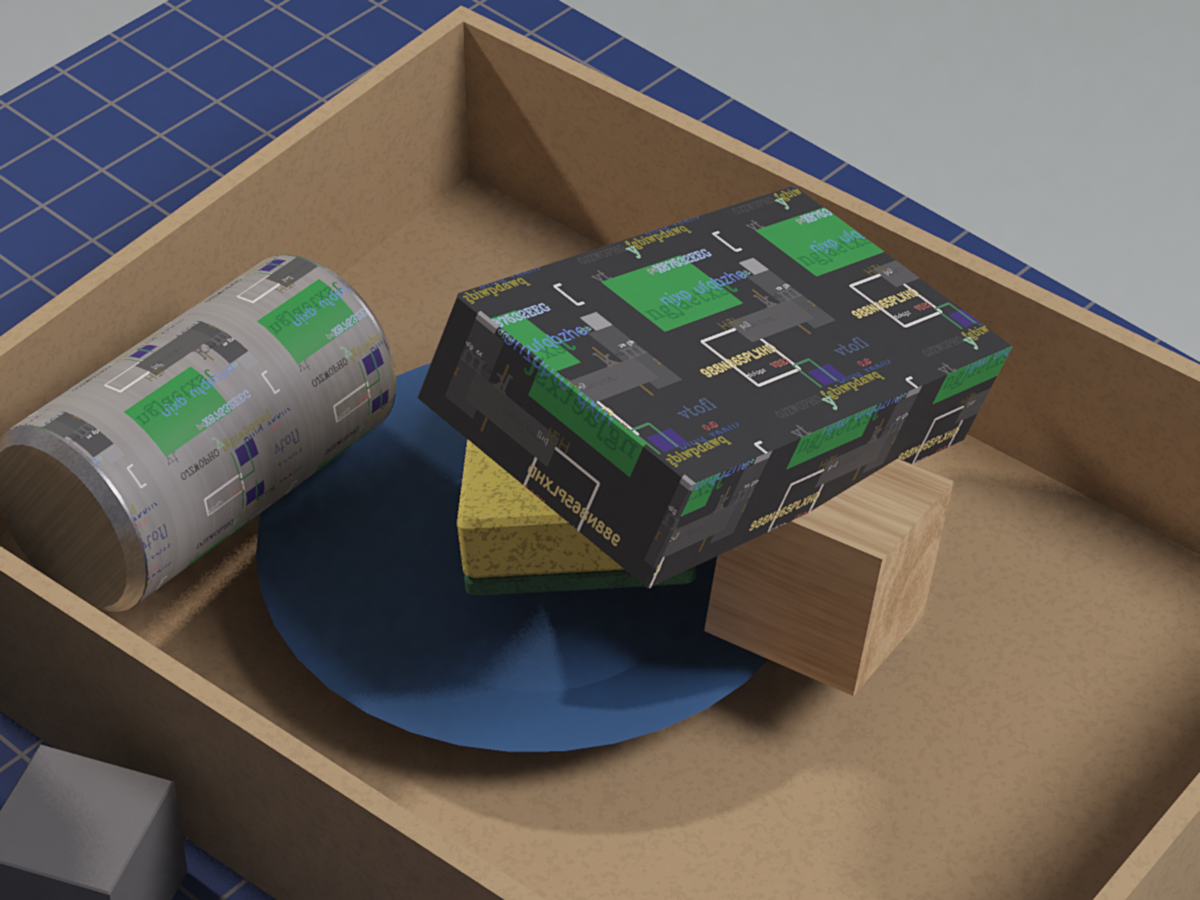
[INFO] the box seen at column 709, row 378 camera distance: 86.2 cm
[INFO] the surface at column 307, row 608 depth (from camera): 95.3 cm
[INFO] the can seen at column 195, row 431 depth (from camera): 91.2 cm
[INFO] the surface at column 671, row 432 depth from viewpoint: 83.2 cm
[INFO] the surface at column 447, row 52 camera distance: 108.4 cm
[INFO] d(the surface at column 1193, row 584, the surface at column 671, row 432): 23.7 cm
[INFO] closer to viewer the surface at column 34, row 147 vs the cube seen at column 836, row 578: The cube seen at column 836, row 578
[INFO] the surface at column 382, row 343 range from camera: 96.2 cm
